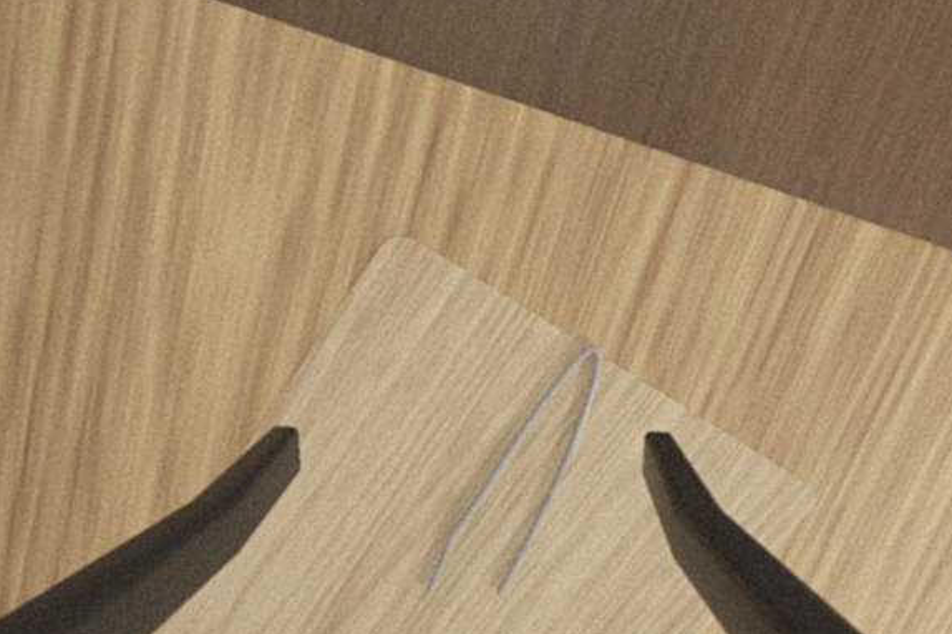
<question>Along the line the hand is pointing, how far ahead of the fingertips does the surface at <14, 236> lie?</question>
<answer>14.6 cm</answer>
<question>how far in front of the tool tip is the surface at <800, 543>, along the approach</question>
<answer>25.2 cm</answer>
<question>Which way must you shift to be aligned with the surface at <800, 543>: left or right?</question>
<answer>right</answer>
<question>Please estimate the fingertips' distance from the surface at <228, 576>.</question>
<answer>28.0 cm</answer>
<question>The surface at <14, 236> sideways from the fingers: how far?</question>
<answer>left: 20.2 cm</answer>
